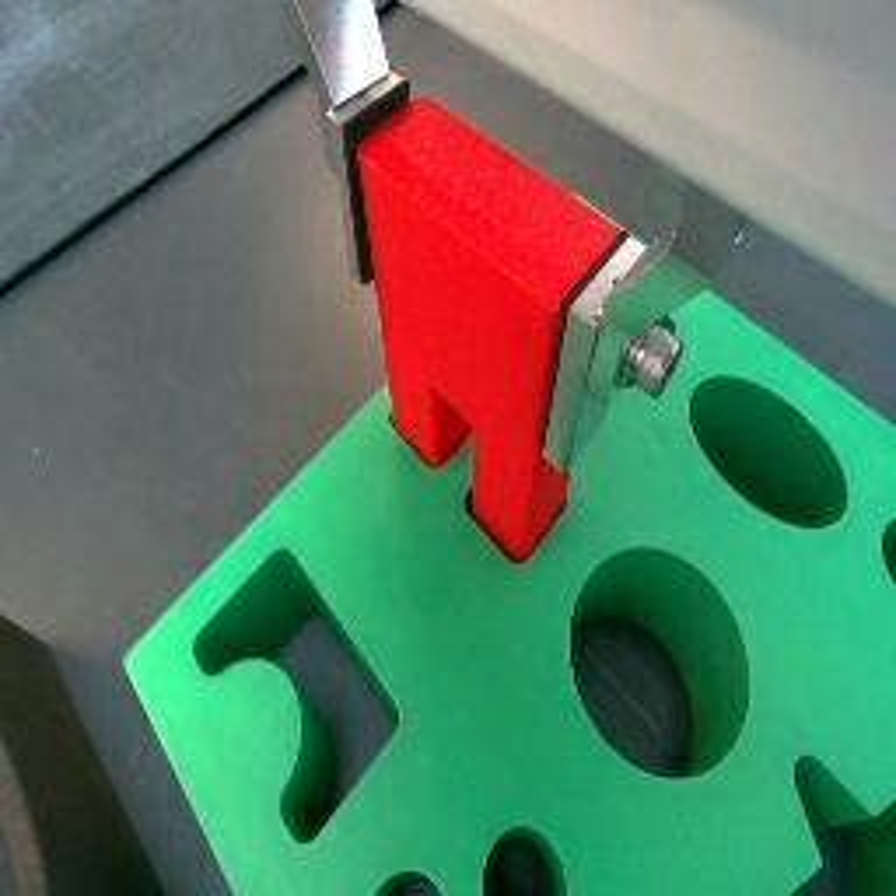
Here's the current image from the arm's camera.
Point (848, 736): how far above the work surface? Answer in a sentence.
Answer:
It's 2.0 inches up.
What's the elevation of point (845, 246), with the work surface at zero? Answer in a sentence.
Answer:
It's 6.7 inches up.
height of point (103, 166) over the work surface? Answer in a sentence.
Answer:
It's 0.6 inches up.
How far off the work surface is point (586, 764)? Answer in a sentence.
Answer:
It's 2.0 inches up.
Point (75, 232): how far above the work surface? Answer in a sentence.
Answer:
It's 0.0 inches up.
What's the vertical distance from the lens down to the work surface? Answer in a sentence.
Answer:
The camera is at 8.4 inches.
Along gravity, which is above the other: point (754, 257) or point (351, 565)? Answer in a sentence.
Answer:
It's point (351, 565).
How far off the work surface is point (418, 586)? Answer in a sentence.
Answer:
It's 2.0 inches up.
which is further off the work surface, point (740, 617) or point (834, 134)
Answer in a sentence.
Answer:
It's point (834, 134).
